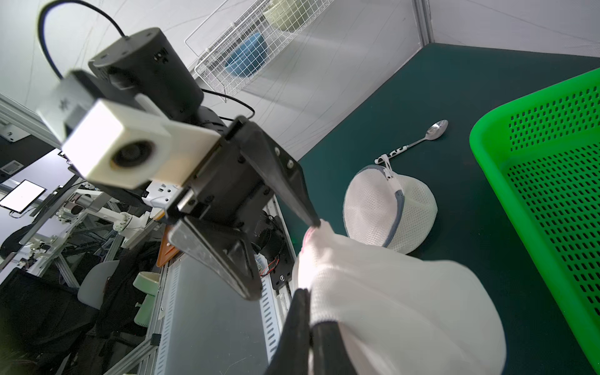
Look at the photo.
> Could you estimate how far the spoon @ [435, 128] is from the camera?
A: 174.5 cm
B: 93.7 cm
C: 50.3 cm
C: 50.3 cm
> the spot at [507, 261] further than 50 cm from cam
A: No
B: Yes
A: No
> Camera distance of the spot at [130, 362]?
A: 43.7 cm
B: 88.4 cm
C: 125.8 cm
D: 62.2 cm
D: 62.2 cm
> Check whether the distance from the camera to the spot at [306, 110] is below 100 cm.
A: Yes
B: No
A: Yes
